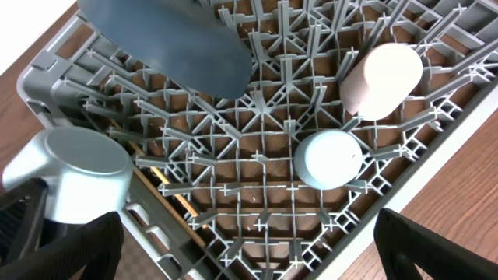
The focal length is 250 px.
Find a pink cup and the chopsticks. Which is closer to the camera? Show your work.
Pink cup: pixel (381, 81), depth ≈ 26.1 cm
Chopsticks: pixel (164, 202), depth ≈ 36.8 cm
Comparison: 26.1 < 36.8
Closer: pink cup
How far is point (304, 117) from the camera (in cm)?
35.9
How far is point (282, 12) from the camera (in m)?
0.341
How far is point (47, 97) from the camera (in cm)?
37.4
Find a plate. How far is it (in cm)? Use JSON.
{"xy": [172, 47], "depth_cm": 22.0}
